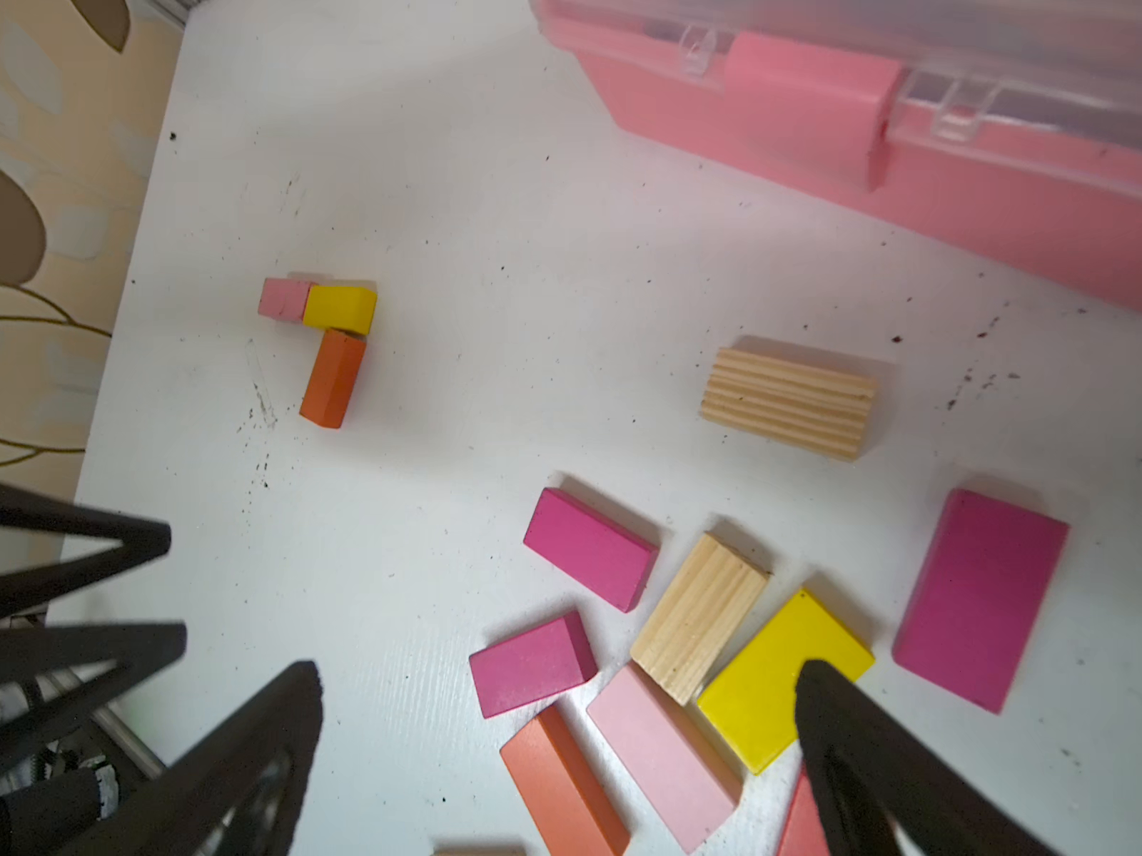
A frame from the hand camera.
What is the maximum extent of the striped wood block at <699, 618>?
About 6.1 centimeters

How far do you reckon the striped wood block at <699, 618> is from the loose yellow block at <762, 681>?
About 3.0 centimeters

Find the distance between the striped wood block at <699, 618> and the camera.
About 19.5 centimeters

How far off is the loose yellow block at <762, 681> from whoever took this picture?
About 18.1 centimeters

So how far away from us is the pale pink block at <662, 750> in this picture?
About 19.4 centimeters

